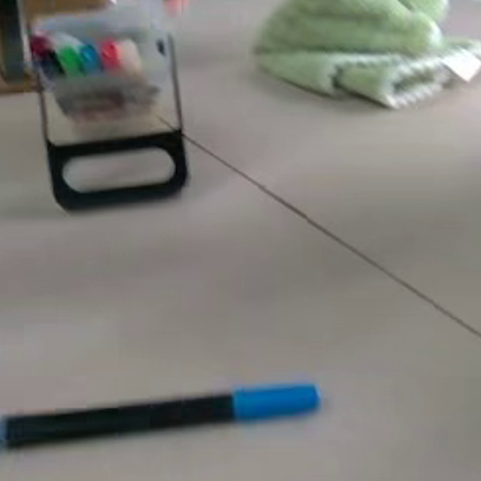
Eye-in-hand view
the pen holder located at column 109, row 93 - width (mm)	79
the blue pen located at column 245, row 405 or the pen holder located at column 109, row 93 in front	blue pen
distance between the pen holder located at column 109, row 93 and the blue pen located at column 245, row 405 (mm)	218
